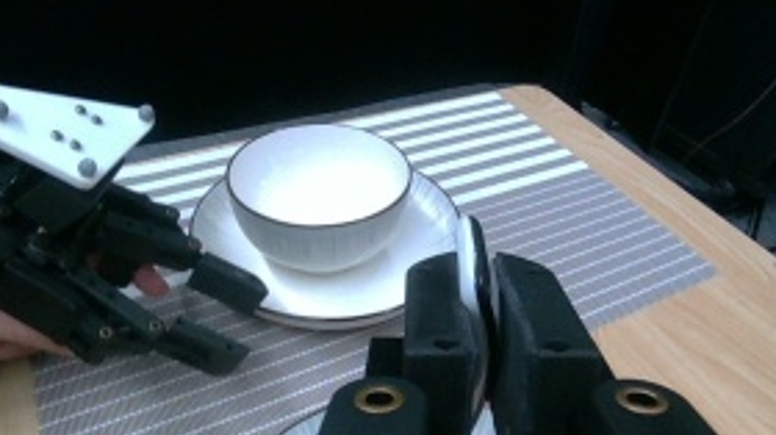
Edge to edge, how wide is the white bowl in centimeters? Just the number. 11.4
